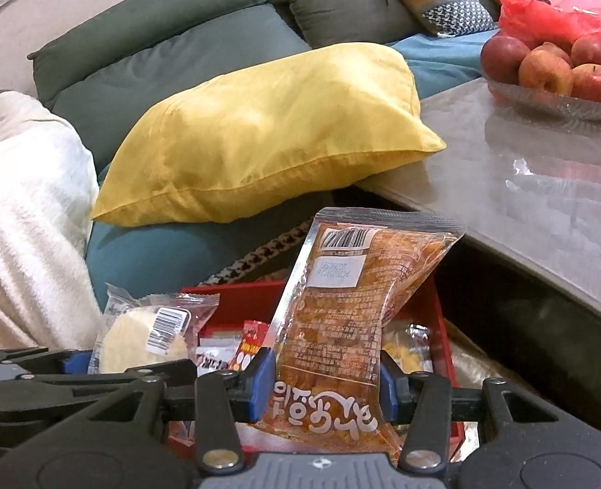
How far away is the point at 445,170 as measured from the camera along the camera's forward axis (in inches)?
12.19

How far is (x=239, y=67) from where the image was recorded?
2.862 ft

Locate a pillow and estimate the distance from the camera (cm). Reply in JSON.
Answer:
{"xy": [262, 140], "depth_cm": 33.0}

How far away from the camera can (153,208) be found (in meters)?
0.38

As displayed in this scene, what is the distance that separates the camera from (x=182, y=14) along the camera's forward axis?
820mm

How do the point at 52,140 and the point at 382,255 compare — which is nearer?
the point at 382,255

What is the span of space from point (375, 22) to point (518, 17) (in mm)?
729

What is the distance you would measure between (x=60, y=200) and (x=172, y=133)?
20.6 cm

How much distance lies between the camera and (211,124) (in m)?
0.35

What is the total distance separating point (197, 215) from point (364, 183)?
186mm

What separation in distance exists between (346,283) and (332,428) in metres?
0.06

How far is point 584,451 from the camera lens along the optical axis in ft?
0.14

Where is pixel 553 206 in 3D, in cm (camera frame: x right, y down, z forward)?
(20.8, -3.7, 22.9)

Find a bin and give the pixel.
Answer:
(443, 320)

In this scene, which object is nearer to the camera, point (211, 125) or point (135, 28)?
point (211, 125)

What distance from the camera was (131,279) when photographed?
37.0 centimetres

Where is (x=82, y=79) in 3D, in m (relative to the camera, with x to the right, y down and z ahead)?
(-0.623, -0.483, 0.757)

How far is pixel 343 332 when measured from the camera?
13.3 cm
